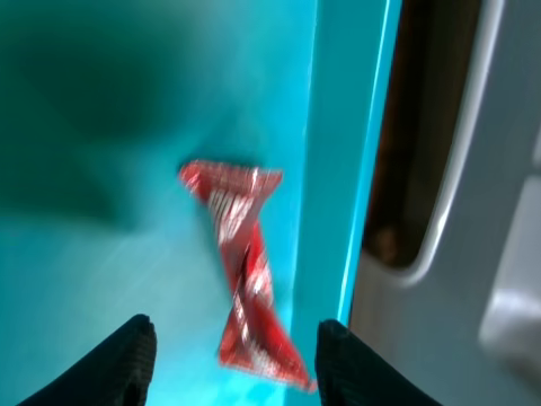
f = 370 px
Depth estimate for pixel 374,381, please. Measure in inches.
Approximately 2.5 inches
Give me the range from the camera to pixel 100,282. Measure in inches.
Approximately 4.5 inches
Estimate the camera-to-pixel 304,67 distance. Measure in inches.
Approximately 4.3 inches
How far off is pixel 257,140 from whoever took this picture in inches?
Approximately 4.4 inches
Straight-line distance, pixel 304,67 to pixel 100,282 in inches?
Approximately 3.6 inches
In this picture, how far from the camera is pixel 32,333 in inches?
Approximately 4.5 inches
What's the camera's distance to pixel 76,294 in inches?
Approximately 4.4 inches
